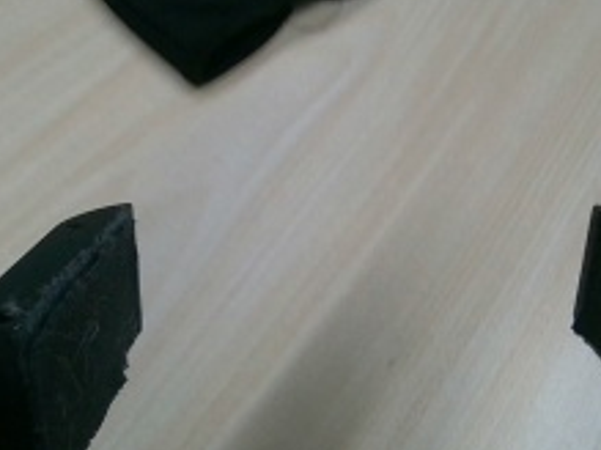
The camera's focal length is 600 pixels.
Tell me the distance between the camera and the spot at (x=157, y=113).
Approximately 19.5 centimetres
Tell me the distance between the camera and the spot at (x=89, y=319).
Approximately 7.8 centimetres
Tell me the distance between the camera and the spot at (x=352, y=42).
Approximately 21.6 centimetres
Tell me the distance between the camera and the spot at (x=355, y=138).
Approximately 19.7 centimetres
